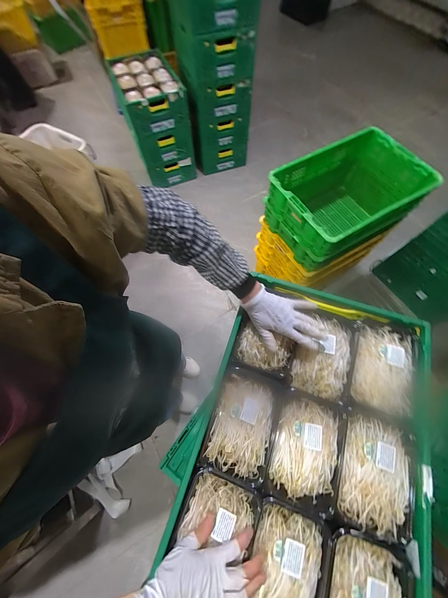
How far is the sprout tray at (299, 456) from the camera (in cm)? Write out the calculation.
Edge pixels: (309, 400), (294, 501)
True size ≈ 18.7 cm
Apparent size = √((309 − 294)² + (501 − 400)²) = 102 px
Focal length ≈ 220 px
Distance from the camera = focal length × true size / apparent size = 220 × 18.7 / 102 = 40.3 cm
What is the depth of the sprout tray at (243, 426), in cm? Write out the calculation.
Edge pixels: (258, 381), (233, 475)
True size ≈ 18.3 cm
Apparent size = √((258 − 233)² + (475 − 381)²) = 97 px
Distance from the camera = focal length × true size / apparent size = 220 × 18.3 / 97 = 41.5 cm
